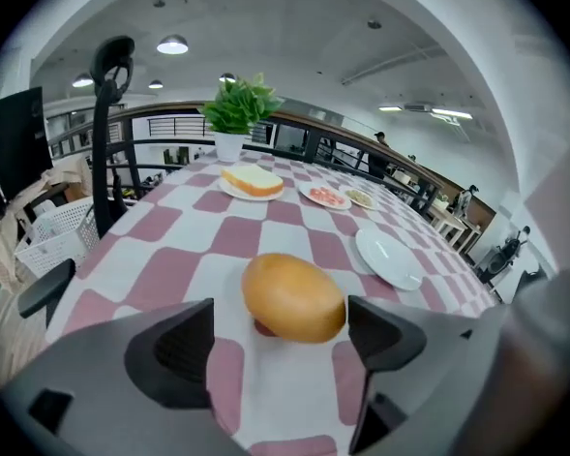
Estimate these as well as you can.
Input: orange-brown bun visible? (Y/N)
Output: Y
